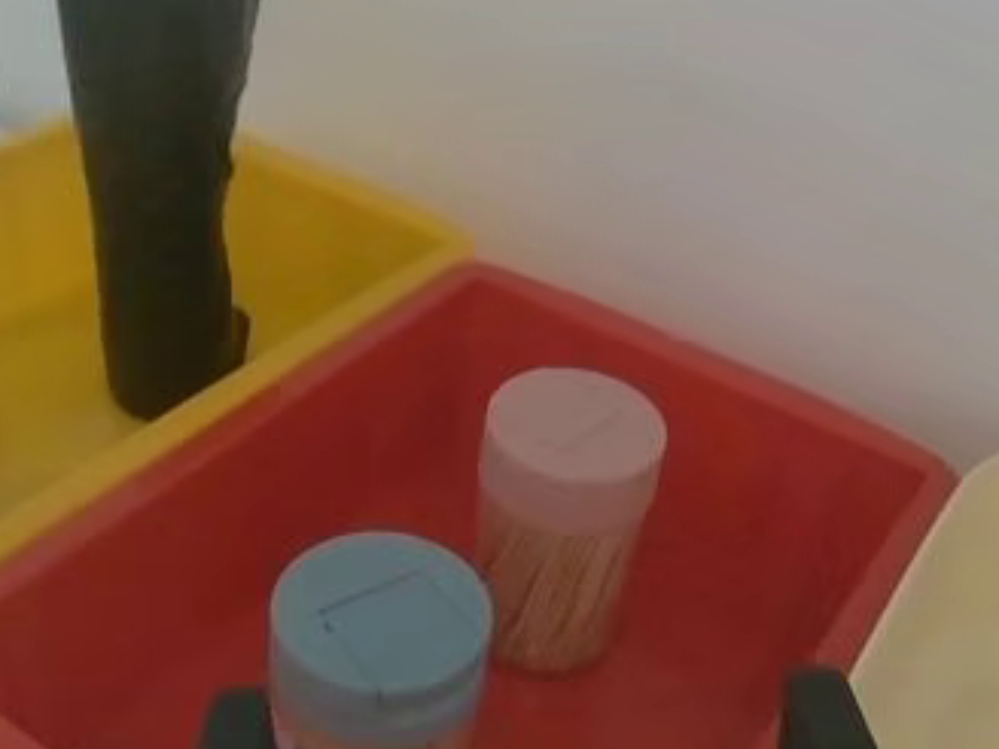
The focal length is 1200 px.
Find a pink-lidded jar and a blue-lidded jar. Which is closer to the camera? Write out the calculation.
Pink-lidded jar: at (574, 439), depth ≈ 32.2 cm
Blue-lidded jar: at (385, 622), depth ≈ 26.2 cm
Compare the depths: 26.2 < 32.2
Closer: blue-lidded jar
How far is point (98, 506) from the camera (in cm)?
30.1
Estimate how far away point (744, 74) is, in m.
0.378
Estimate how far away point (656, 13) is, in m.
0.384
